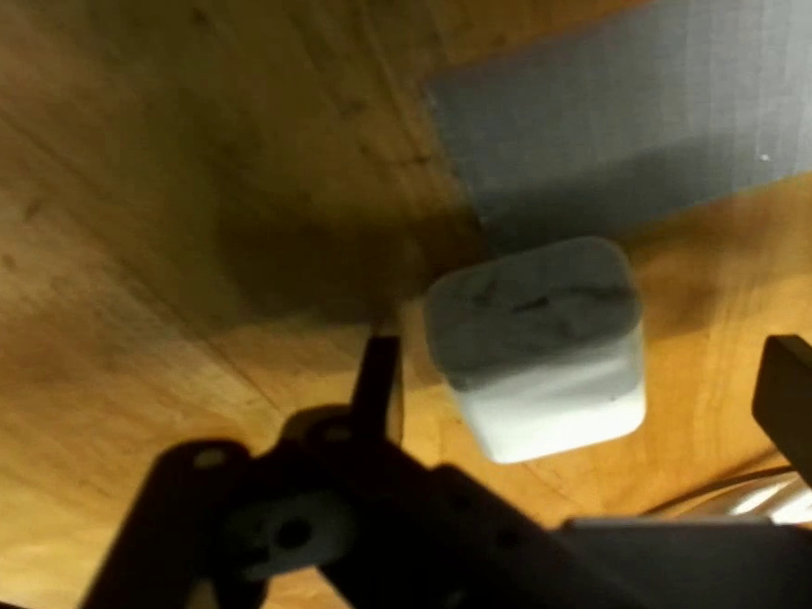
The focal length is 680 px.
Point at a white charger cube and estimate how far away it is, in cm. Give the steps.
Pixel: (541, 368)
Endpoints: (444, 379), (641, 324)
Size in pixels = √((641 − 444)² + (379 − 324)²) = 205 px
True size ≈ 3.8 cm
Distance = focal length × true size / size in pixels = 680 × 3.8 / 205 = 12.6 cm
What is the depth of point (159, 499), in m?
0.10
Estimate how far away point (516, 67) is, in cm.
10.5
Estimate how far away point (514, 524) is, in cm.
8.5
